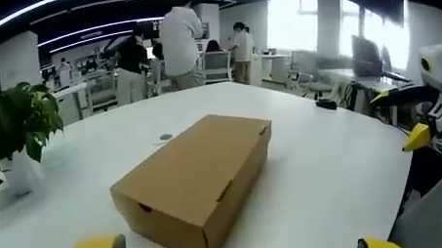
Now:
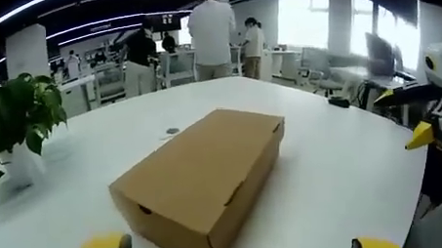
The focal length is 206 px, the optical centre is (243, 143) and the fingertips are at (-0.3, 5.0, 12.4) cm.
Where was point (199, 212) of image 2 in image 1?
[194, 208]
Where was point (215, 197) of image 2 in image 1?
[208, 195]
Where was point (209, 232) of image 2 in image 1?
[203, 225]
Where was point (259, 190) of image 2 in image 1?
[247, 193]
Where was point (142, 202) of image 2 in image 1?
[143, 201]
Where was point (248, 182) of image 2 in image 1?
[236, 182]
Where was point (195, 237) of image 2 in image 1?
[191, 232]
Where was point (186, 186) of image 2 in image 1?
[182, 186]
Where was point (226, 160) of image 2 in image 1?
[217, 162]
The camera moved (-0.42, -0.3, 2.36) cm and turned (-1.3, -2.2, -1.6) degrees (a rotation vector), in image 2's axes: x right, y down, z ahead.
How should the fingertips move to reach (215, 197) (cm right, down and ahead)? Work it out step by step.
Match in image 1: (208, 195)
Lens distortion: small
Without the rotation = (208, 195) rotated by (1.3, 2.2, 1.6) degrees = (215, 189)
Parallax in y = 189 - 197 = -8 px, too small to triangulate
Depth ≈ 21.0 cm
Right of the camera = (x - centre x) × depth / focal length = (215 - 243) × 21.0 / 206 = -2.9 cm
Down from the camera = (y - centre y) × depth / focal length = (197 - 143) × 21.0 / 206 = 5.5 cm
Offset = (right, down, depth) - fingertips = (-2.9, 5.5, 21.0) - (-0.3, 5.0, 12.4) = (-2.6, 0.5, 8.6) cm
Between the fingers? no
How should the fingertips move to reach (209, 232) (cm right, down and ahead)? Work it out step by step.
Match in image 1: (203, 225)
Lens distortion: too large to triangulate
Depth ≈ 17.1 cm
Right of the camera ≈ -3.0 cm
Down from the camera ≈ 8.0 cm
Offset = (right, down, depth) - fingertips = (-3.0, 8.0, 17.1) - (-0.3, 5.0, 12.4) = (-2.7, 3.0, 4.7) cm
Between the fingers? no
